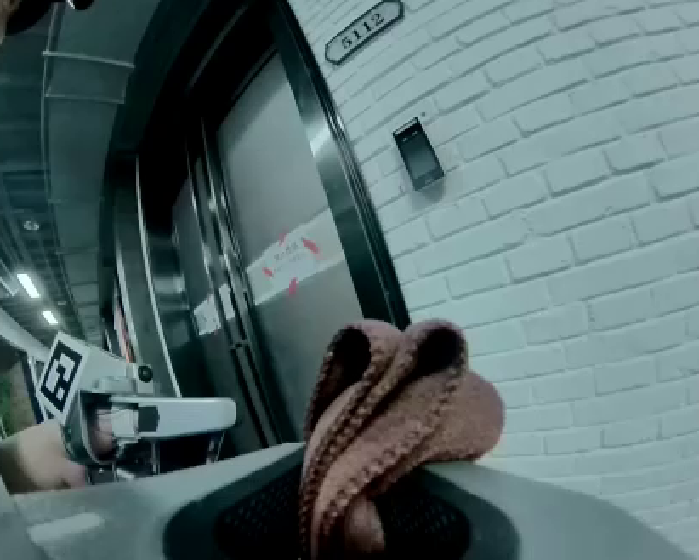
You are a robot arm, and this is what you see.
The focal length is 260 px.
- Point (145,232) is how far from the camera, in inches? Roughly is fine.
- About 74 inches.
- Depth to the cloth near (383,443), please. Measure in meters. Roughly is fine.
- About 0.06 meters.
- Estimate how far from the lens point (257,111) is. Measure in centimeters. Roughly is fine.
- About 117 centimeters.
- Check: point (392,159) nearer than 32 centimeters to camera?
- No.
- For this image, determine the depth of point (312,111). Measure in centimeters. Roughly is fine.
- About 67 centimeters.
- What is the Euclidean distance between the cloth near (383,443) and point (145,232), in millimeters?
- About 2588 millimeters.
